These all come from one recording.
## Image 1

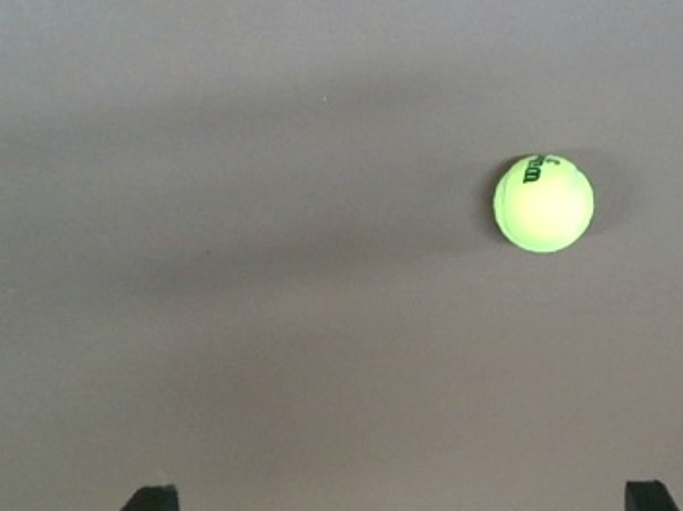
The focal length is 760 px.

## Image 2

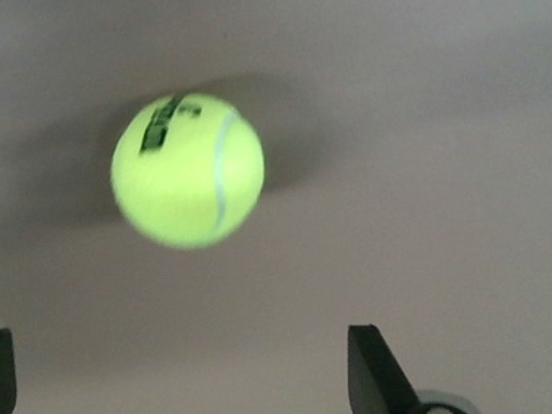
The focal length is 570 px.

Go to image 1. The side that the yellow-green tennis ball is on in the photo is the right.
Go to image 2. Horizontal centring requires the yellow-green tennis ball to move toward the right.
